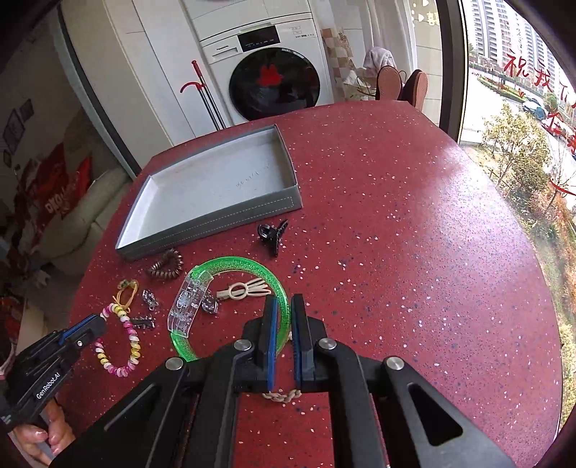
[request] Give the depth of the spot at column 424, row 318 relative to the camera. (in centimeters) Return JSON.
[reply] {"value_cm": 15.8}
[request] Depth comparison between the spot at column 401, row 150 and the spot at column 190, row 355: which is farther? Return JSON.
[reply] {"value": "spot at column 401, row 150"}
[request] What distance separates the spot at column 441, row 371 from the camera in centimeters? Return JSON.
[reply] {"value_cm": 12.5}
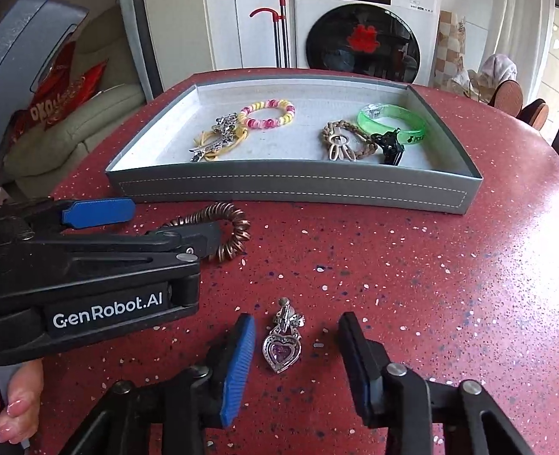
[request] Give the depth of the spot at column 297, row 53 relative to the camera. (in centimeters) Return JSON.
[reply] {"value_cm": 99.1}
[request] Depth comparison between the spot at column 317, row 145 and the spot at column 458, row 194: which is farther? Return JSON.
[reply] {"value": "spot at column 317, row 145"}
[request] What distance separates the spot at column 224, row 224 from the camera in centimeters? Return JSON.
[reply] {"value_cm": 17.5}
